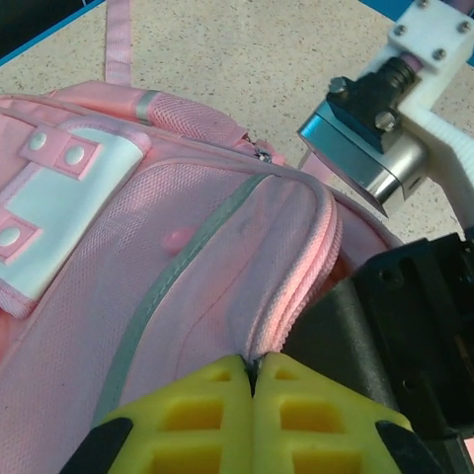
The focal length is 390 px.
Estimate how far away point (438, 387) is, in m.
0.091
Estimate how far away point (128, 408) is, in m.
0.066
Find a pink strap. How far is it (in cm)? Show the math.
Pixel: (119, 20)
Endpoints: (106, 42), (130, 42)
Size in the image = 130 - 106 = 24 px
Real size ≈ 2.7 cm
Depth = focal length × real size / size in the image = 390 × 2.7 / 24 = 43.9 cm
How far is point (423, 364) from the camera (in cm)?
9.3
